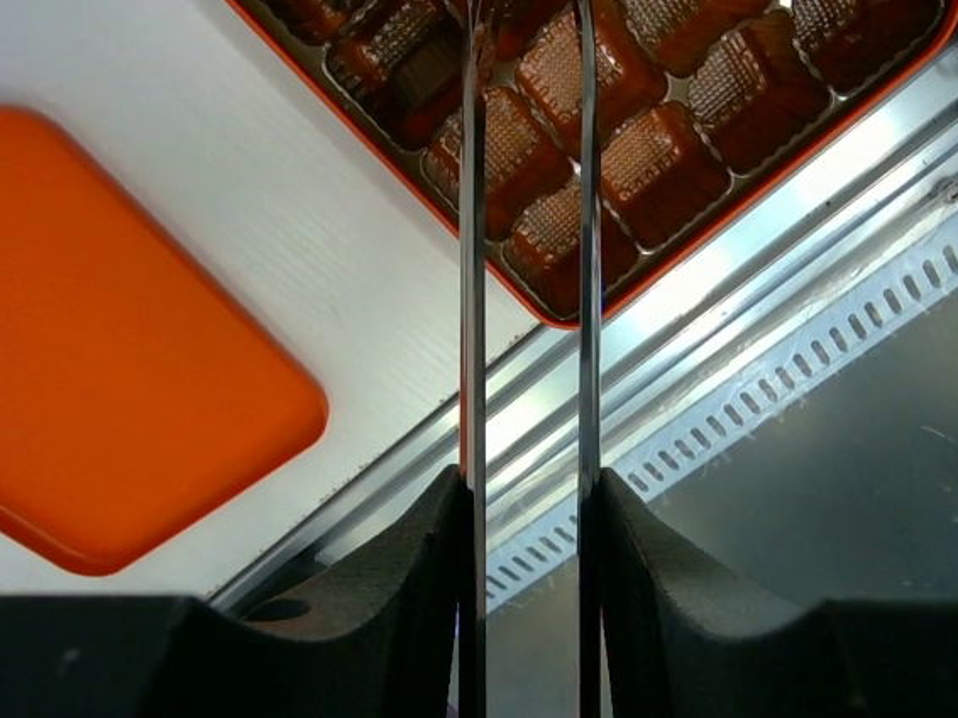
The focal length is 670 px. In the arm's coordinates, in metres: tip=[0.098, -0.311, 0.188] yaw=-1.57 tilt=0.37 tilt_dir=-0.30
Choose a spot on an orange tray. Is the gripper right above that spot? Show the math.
Orange tray: pixel (148, 398)
Going straight down, the gripper lands at: (492, 285)
Error right in the picture ≈ -0.167 m
Error up in the picture ≈ -0.071 m
Picture right, in the arm's axes = (cos(yaw), sin(yaw)) = (cos(-1.57), sin(-1.57)) = (0.001, -1.000)
Picture up, in the arm's axes = (-sin(yaw), cos(yaw)) = (1.000, 0.001)
Move = error right × picture right + error up × picture up = -0.167 × (0.001, -1.000) + (-0.071) × (1.000, 0.001) = (-0.071, 0.167) m
Goal = tip + move = (0.098, -0.311) + (-0.071, 0.167) = (0.027, -0.144) m
Distance to move = √((-0.071)² + 0.167²) = 0.181 m
Lined up (within 0.02 m)? 0.181 ≥ 0.02, so no
